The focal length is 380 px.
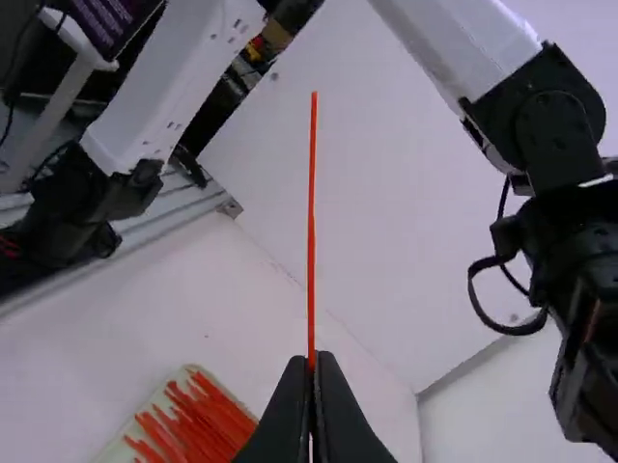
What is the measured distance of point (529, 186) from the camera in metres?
0.24

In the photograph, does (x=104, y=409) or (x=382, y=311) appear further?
(x=382, y=311)

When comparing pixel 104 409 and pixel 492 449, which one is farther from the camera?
pixel 492 449

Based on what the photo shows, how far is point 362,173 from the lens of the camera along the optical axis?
0.80 metres

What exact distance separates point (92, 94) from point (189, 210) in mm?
1646

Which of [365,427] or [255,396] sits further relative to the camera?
[255,396]

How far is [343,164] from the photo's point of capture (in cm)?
80.5

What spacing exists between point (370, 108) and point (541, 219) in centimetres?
58.5

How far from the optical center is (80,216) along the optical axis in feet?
1.17

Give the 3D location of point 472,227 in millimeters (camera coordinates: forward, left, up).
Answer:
(797, -343, 19)

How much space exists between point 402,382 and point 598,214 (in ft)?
2.62

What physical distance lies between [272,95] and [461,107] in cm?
61.8

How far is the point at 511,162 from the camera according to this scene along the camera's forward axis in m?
0.22

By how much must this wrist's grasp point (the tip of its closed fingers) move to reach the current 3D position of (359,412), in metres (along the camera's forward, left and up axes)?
(-0.030, -0.008, 0.004)

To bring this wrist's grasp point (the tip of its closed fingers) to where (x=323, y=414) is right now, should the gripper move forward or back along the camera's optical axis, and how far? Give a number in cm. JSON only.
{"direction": "back", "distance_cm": 3.1}

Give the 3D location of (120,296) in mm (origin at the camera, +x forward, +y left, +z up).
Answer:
(496, 250, -80)

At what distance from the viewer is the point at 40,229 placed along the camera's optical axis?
0.37 m

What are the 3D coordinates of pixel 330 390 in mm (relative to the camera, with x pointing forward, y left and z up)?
(72, -4, -29)

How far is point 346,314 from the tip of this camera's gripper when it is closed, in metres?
0.82

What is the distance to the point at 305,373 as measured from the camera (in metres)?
0.08

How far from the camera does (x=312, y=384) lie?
0.283 feet

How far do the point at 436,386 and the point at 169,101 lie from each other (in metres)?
0.87

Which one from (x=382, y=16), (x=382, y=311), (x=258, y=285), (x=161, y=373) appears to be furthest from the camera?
(x=382, y=311)

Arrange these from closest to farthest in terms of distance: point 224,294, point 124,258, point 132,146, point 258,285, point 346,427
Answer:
point 346,427
point 132,146
point 124,258
point 224,294
point 258,285

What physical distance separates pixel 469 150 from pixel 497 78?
581 mm

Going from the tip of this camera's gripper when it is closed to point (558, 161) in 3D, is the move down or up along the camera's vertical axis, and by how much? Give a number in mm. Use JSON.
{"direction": "up", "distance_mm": 77}

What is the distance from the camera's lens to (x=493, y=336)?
85.6 centimetres
